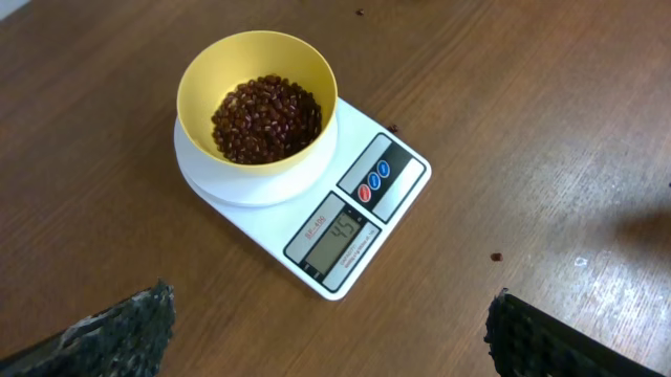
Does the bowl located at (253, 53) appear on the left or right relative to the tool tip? left
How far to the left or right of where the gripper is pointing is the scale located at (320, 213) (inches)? left 0.5 inches
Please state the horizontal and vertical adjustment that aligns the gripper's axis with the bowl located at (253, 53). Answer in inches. left 2.8 inches, up 1.9 inches
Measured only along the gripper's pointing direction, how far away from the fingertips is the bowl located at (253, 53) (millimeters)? 238 millimeters
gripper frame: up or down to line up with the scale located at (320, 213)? down
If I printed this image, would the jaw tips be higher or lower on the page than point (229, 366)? higher
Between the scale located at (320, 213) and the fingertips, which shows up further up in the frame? the scale located at (320, 213)
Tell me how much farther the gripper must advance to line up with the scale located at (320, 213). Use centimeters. 18.1 centimeters
